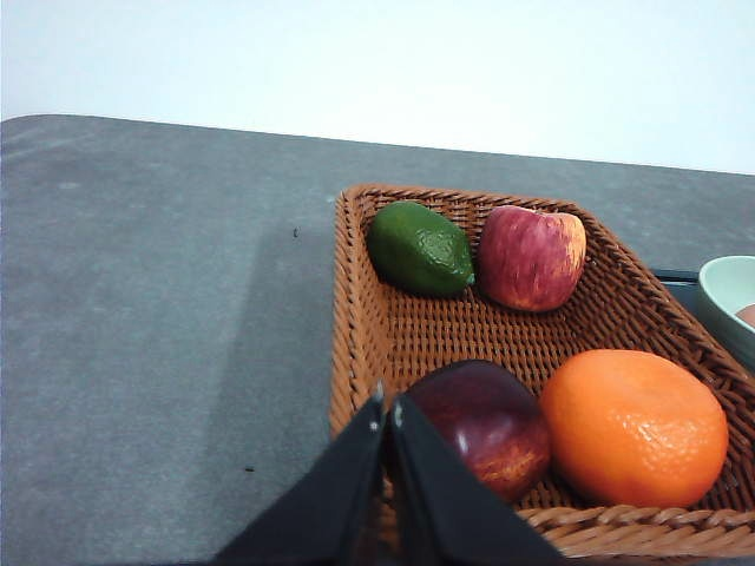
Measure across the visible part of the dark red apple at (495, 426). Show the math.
Real size ≈ 5.5 cm
Edge pixels: (446, 367), (539, 477)
Size in the image = sqrt((539 - 446)^2 + (477 - 367)^2) = 144 px
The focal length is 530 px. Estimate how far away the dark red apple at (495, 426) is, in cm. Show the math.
Distance = focal length * real size / size in the image = 530 * 5.5 / 144 = 20.2 cm
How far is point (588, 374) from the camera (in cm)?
23.8
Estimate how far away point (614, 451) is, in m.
0.212
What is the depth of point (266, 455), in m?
0.261
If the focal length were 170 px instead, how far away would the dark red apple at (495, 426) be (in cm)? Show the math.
Distance = focal length * real size / size in the image = 170 * 5.5 / 144 = 6.5 cm
